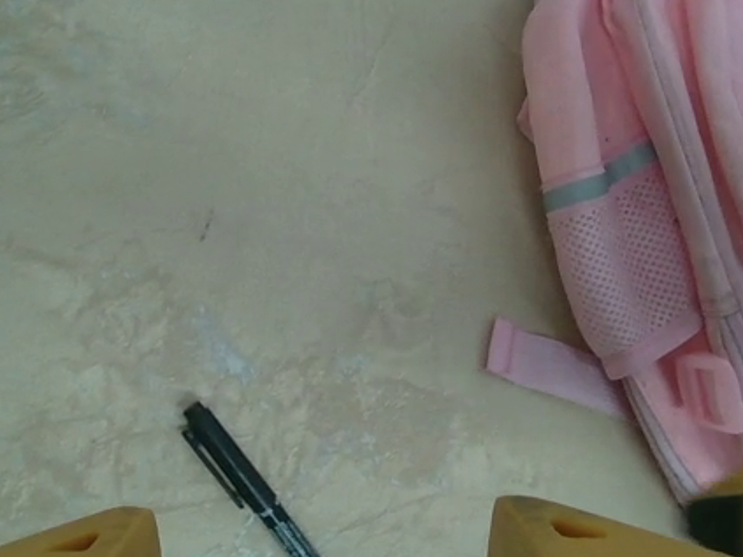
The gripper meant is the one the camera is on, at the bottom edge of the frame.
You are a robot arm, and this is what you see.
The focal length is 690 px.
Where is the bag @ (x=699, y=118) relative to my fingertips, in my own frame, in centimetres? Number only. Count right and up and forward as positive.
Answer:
[16.5, 0.6, 22.7]
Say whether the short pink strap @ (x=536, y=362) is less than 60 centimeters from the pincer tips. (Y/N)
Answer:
Y
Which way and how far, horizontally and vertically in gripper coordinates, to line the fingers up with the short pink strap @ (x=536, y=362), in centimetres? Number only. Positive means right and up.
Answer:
[10.2, -10.2]
